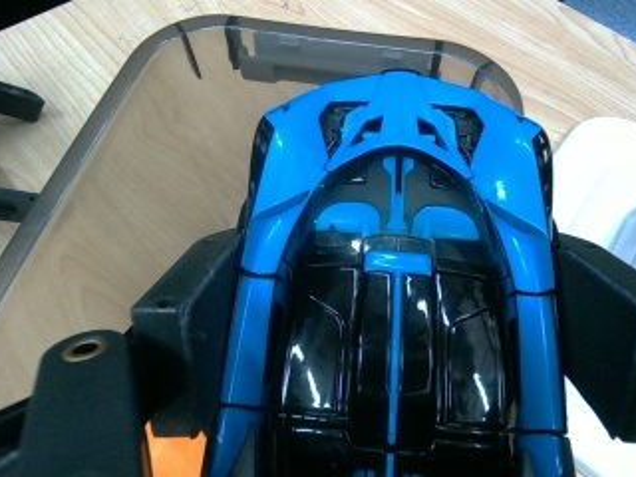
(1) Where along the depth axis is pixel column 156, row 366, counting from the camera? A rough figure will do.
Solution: 0.07 m
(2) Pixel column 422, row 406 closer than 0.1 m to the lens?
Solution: Yes
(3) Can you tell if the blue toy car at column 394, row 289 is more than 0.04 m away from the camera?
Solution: Yes
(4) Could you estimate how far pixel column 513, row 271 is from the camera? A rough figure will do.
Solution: 0.08 m
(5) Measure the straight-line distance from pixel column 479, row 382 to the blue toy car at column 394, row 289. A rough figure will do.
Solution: 0.02 m
